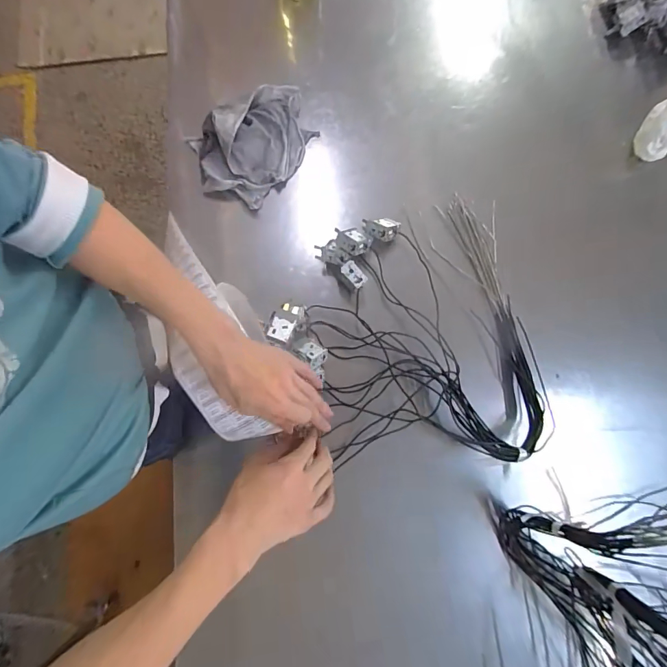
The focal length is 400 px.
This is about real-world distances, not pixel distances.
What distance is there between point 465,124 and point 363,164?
0.200 metres

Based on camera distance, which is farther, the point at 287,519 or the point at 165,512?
the point at 165,512

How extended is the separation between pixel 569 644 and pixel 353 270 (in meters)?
0.643

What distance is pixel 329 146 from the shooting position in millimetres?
657

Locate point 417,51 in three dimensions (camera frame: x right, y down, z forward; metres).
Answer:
(0.152, -0.511, 0.694)

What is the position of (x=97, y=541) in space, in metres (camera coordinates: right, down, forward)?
(-0.764, 0.666, 1.314)

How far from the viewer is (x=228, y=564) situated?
394 mm

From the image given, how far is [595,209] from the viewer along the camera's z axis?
73.4 centimetres

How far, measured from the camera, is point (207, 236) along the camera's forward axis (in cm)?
64.3

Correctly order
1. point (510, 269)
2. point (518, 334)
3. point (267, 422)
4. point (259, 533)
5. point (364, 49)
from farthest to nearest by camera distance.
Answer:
point (510, 269), point (364, 49), point (518, 334), point (267, 422), point (259, 533)

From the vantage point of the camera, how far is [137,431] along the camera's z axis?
421mm

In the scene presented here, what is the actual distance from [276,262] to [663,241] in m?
0.656

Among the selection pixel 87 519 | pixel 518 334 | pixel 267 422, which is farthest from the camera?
pixel 87 519

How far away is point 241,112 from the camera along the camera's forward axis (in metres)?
0.625

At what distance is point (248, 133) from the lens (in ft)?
2.027

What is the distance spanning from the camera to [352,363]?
60.3 cm

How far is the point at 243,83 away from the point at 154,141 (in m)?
0.948

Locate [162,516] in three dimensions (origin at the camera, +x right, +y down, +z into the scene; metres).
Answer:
(-0.569, 0.604, 1.356)

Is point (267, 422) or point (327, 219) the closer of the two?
point (267, 422)

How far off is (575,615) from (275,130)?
2.618 feet

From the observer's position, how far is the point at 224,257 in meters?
0.627

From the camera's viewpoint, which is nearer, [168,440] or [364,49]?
[168,440]

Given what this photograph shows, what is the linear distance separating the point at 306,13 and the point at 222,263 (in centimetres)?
52.9
